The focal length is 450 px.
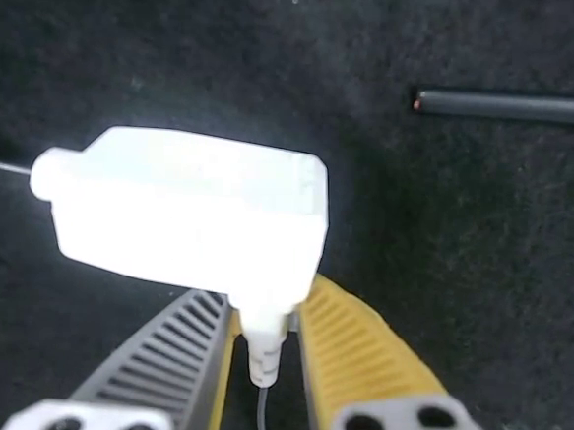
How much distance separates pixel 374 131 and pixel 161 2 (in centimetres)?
4.8

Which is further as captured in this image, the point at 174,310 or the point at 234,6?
the point at 174,310

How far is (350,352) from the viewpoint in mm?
94

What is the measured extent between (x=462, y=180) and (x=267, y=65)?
0.154ft

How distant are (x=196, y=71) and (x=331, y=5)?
29 mm

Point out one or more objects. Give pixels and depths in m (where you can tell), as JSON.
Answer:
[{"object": "white socket", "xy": [182, 211]}, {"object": "black cloth", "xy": [448, 250], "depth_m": 0.104}]

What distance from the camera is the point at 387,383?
0.282ft

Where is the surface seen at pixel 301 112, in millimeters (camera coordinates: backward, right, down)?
(-91, 3, -21)

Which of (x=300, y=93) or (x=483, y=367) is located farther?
(x=483, y=367)

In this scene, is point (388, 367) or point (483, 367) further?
point (483, 367)

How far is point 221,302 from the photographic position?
109mm

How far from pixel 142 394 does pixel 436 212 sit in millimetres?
70

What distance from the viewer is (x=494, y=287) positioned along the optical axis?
107 mm

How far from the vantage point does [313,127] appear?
0.304 feet

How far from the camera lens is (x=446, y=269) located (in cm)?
10.6

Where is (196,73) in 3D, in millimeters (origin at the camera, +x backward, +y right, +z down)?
(-89, -18, -29)

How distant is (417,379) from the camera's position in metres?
0.087

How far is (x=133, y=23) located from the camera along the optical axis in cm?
8.6
